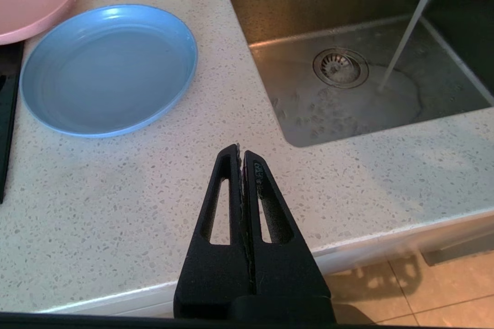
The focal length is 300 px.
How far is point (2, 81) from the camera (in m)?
0.366
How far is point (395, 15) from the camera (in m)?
0.671
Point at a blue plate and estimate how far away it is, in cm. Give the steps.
Position in the image: (110, 66)
Endpoints: (20, 90), (197, 52)
Apparent size = √((197 - 20)² + (90 - 52)²) = 181 px
Actual size ≈ 20.8 cm
Distance = focal length · actual size / apparent size = 300 · 20.8 / 181 = 34.5 cm
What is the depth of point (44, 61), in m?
0.374
